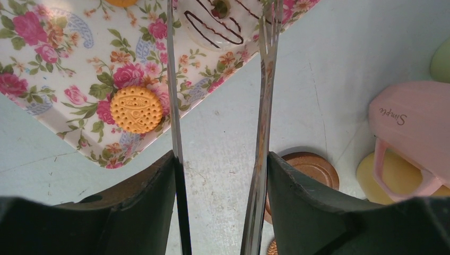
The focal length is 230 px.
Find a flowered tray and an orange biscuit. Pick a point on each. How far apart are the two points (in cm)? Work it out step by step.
Flowered tray: pixel (64, 53), depth ≈ 20.3 cm
Orange biscuit: pixel (137, 109), depth ≈ 21.9 cm
Gap across the image ≈ 7.7 cm
Depth gap = 21.9 − 20.3 = 1.6 cm
Distance = √(gap across the image² + depth gap²) = √(7.7² + 1.6²) = 7.9 cm
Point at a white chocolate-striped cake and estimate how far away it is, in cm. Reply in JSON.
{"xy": [212, 26], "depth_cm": 18.4}
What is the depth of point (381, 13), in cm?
22.8
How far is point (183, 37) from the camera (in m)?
0.21
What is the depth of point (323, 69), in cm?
24.2
